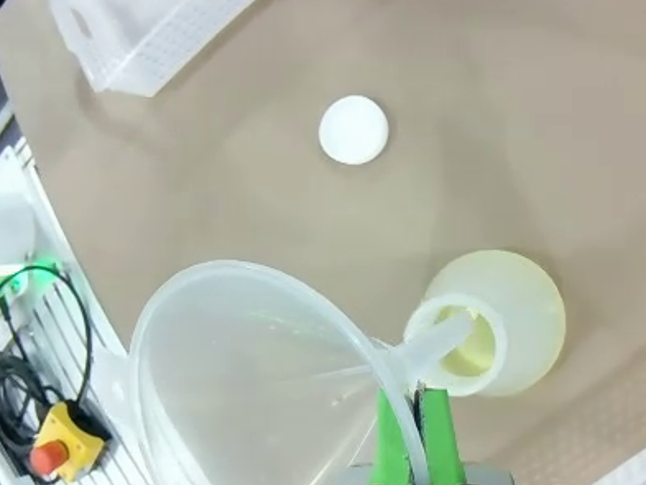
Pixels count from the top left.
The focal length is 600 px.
How far from the camera would you say the translucent funnel seen at (249, 369) is (centimetres)?
~17.8 centimetres

In this picture, how far from the camera is the spot at pixel (382, 291) (centimetres)?
~45.1 centimetres

In the actual world, the spot at pixel (549, 360) is how far from the small white cap seen at (354, 132) (centimetres)?
~22.5 centimetres

Range to the small white cap seen at (354, 132) (centimetres)?
~45.9 centimetres

how far away is the spot at pixel (377, 293) from the camera in this shot
Use centimetres.
~45.3 centimetres

What distance is the spot at pixel (602, 226) from the camera at (centimetres)?
~39.1 centimetres

